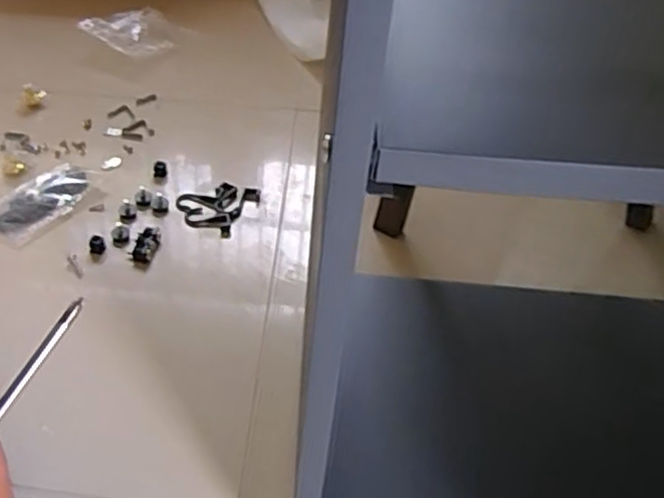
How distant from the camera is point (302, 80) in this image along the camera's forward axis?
1036mm

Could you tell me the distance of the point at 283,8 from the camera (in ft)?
3.741

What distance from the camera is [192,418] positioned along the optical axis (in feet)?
1.968

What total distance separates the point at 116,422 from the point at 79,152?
406 millimetres

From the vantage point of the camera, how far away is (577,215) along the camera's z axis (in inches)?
32.92

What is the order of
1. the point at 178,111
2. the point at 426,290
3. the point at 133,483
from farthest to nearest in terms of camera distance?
the point at 178,111, the point at 426,290, the point at 133,483

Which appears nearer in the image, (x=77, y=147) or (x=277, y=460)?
(x=277, y=460)

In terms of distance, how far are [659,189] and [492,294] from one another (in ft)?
1.398

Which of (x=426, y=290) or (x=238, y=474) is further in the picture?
(x=426, y=290)

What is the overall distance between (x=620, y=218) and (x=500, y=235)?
12.8cm

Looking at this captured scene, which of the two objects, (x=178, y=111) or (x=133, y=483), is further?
(x=178, y=111)

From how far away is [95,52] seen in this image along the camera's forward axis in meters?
1.044

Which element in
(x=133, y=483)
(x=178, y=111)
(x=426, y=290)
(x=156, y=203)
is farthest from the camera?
(x=178, y=111)

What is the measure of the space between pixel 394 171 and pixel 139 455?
0.403 metres

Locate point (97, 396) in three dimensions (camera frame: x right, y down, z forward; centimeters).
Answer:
(-21.0, 13.1, 59.9)

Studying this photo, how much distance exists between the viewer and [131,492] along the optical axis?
0.537m

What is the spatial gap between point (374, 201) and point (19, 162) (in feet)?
1.450

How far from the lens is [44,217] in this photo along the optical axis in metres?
0.750

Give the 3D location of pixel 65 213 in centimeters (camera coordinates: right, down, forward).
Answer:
(-30.8, -4.1, 75.9)

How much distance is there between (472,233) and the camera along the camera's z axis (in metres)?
0.842

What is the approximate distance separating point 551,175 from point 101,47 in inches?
37.65

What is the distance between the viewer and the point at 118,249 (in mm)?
726

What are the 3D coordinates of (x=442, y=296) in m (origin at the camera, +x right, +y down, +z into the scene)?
(0.101, 0.043, 0.683)
